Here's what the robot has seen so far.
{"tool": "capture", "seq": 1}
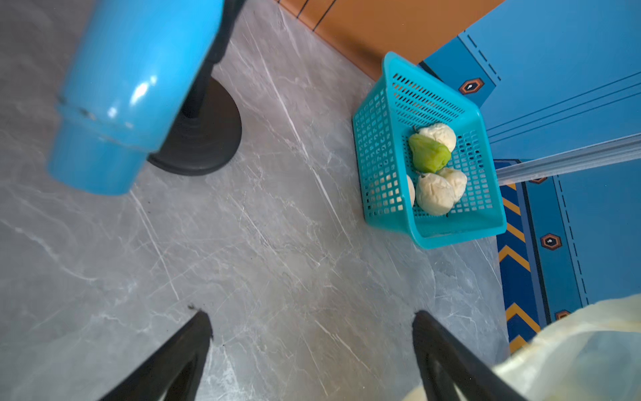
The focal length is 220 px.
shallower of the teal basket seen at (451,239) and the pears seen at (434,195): the teal basket
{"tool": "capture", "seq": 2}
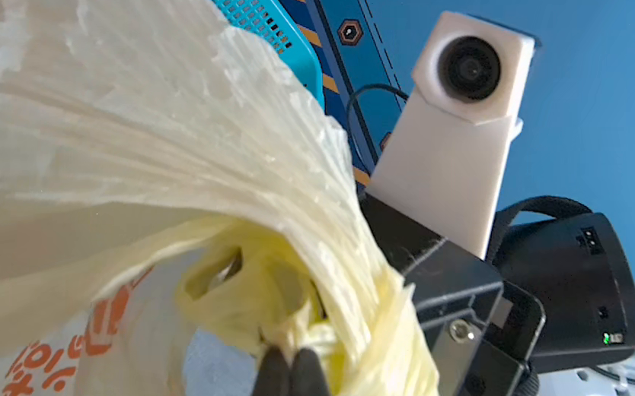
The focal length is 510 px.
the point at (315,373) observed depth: 9.2 centimeters
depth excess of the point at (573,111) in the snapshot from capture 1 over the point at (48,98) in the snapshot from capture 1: 33.1 centimeters
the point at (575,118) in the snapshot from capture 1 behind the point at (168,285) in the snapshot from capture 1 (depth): 32.6 centimeters
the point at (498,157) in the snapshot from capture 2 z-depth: 18.9 centimeters
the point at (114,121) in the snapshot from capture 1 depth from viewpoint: 7.7 centimeters
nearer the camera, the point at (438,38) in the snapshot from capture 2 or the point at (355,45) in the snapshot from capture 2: the point at (438,38) in the snapshot from capture 2
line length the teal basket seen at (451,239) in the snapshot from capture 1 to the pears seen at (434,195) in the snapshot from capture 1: 12.2 centimeters
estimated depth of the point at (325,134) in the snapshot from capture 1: 37.0 centimeters
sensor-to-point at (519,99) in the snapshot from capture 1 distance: 51.5 centimeters
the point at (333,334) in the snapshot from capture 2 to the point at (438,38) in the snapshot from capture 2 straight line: 12.4 centimeters
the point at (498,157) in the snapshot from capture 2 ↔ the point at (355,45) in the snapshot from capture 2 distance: 70.3 centimeters
